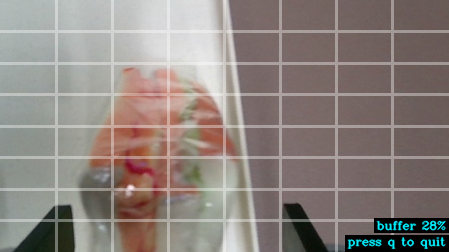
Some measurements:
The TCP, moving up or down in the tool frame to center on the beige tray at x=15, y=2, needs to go 3.7 inches up.
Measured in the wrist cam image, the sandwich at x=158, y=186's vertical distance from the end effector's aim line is 0.7 inches up.
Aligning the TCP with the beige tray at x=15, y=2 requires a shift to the left.
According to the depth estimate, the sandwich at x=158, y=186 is 5.3 inches from the camera.
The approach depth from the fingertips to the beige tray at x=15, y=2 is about 2.3 inches.
